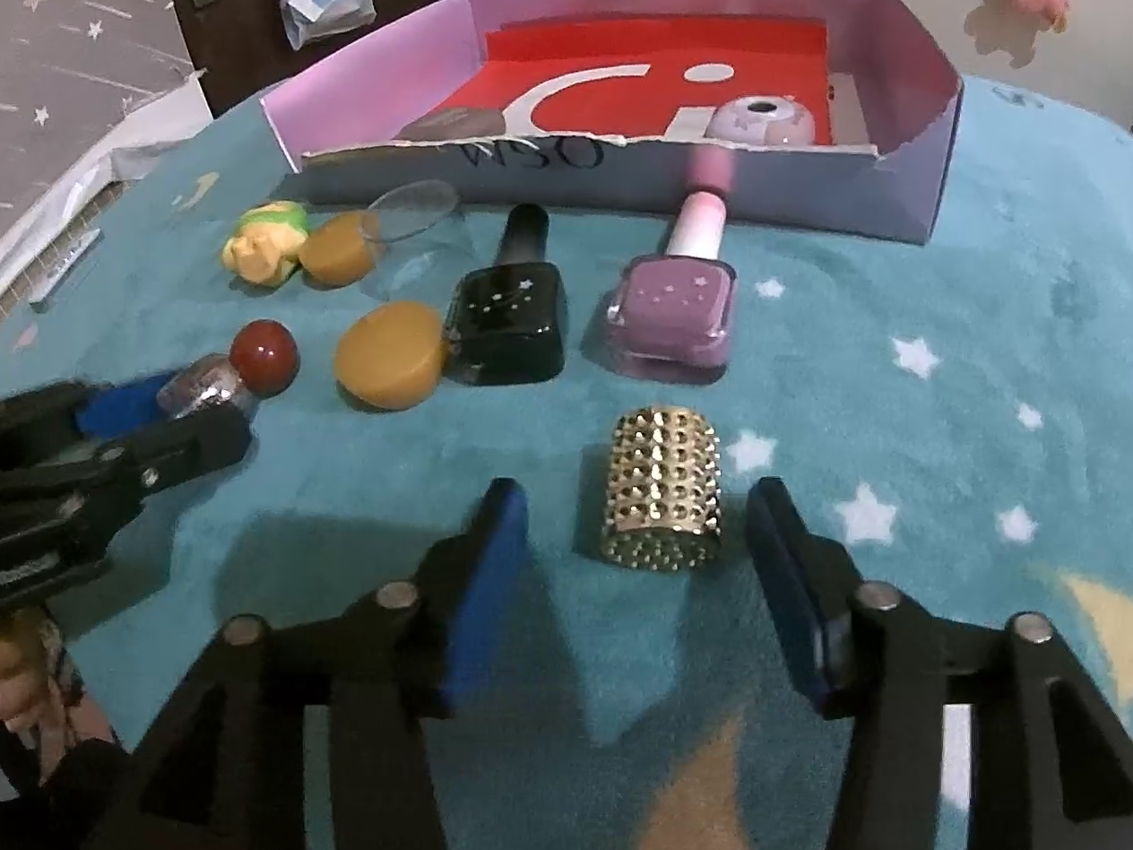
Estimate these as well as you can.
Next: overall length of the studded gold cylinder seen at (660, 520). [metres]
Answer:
0.037 m
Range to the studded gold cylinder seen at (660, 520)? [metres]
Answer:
0.108 m
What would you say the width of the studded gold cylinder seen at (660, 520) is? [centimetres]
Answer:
2.4 cm
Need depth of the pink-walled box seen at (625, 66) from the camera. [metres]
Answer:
0.345 m
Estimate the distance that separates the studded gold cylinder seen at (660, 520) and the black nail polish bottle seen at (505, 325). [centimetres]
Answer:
7.3 cm
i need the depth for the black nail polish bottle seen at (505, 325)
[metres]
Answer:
0.151 m
